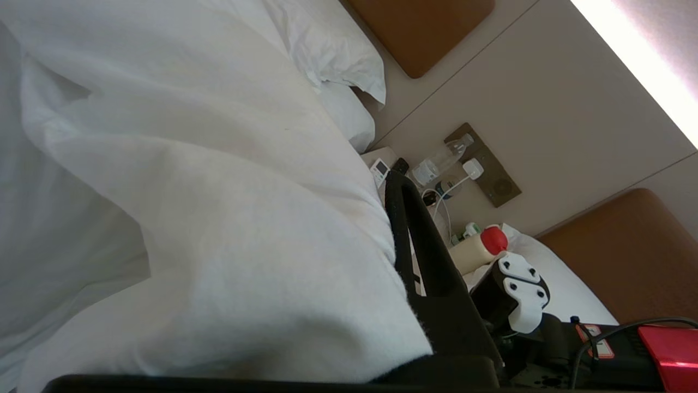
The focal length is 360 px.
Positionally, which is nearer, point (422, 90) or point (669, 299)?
point (669, 299)

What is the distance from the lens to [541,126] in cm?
97.0

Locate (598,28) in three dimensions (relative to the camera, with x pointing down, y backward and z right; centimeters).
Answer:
(-41.1, -85.3, 59.6)

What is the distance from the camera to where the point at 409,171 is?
1.196 m

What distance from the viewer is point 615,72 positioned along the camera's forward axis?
33.72 inches

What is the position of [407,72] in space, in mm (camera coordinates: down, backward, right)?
(-401, -1125, 180)

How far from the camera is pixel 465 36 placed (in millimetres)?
1012

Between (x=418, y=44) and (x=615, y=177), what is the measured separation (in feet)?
2.130

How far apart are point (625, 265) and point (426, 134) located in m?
0.642

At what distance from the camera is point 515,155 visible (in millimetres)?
1021

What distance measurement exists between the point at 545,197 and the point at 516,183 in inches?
3.32

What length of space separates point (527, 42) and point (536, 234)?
0.535 metres

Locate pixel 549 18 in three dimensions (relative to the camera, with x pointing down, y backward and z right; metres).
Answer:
(-0.457, -0.898, 0.505)

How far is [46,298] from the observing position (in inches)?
16.48

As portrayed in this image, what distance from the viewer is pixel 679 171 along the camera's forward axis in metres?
0.838

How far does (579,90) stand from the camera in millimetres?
903

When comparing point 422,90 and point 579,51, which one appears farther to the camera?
point 422,90

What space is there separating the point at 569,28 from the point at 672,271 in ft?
2.107

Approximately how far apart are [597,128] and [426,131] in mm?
459

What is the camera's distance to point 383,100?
1.184 m
